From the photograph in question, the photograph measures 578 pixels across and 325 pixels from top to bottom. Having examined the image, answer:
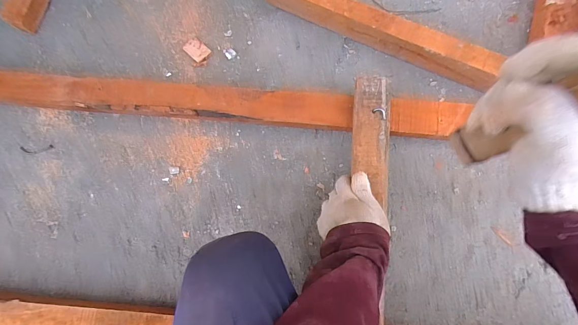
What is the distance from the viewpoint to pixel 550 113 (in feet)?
0.646

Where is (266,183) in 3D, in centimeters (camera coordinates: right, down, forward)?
(-4.2, 3.8, 58.6)

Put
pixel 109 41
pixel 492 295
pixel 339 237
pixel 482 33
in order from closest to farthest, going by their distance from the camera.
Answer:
pixel 339 237 → pixel 492 295 → pixel 482 33 → pixel 109 41

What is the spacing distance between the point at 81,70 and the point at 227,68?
1.008 ft

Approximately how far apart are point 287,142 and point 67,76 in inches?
18.05

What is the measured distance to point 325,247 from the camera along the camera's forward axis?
0.459 m

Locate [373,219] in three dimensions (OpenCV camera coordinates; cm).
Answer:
(11.9, 8.0, 44.6)

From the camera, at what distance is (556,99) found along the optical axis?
196 mm

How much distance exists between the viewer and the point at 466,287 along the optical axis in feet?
1.729

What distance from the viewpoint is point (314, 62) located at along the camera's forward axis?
605 mm

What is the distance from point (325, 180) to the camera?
1.898ft

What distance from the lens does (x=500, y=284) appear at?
1.714 ft

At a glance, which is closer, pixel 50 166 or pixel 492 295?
pixel 492 295

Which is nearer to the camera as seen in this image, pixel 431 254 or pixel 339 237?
pixel 339 237

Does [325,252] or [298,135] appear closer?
[325,252]

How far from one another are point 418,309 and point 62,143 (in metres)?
0.741

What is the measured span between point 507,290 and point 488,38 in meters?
0.440

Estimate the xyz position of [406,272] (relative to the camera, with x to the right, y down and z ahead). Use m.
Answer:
(0.200, 0.188, 0.540)

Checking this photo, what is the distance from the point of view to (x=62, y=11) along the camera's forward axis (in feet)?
2.219

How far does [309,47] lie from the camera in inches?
23.92

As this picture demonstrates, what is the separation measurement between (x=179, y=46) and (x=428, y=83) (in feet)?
1.599

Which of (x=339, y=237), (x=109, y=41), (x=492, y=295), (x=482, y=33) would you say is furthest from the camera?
(x=109, y=41)

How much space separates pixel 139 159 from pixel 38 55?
0.327 m
